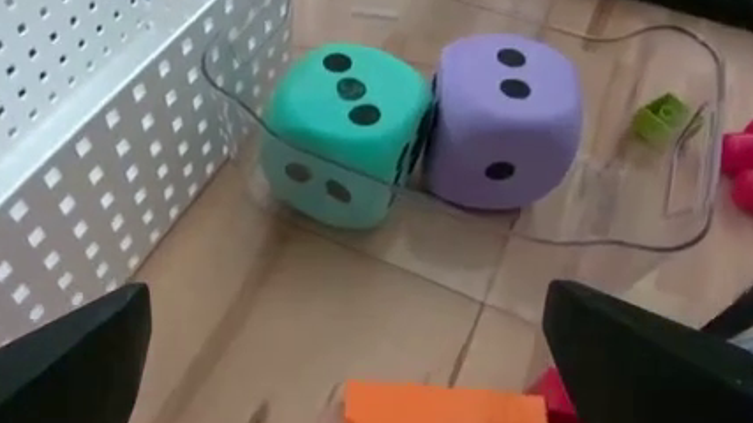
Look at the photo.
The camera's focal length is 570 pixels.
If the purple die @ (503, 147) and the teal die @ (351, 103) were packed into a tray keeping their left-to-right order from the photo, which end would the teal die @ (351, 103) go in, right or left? left
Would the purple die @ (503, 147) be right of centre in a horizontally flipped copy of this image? no
